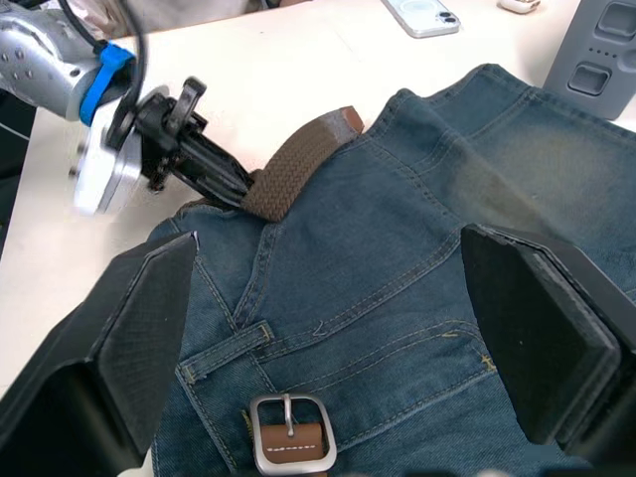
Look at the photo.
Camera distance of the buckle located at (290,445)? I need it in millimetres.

192 mm

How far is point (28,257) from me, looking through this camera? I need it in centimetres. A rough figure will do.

32 cm

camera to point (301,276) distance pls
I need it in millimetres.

277 mm

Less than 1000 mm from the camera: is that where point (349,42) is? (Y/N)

Y

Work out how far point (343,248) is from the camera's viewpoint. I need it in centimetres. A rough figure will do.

29 cm

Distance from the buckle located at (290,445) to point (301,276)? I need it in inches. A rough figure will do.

4 in

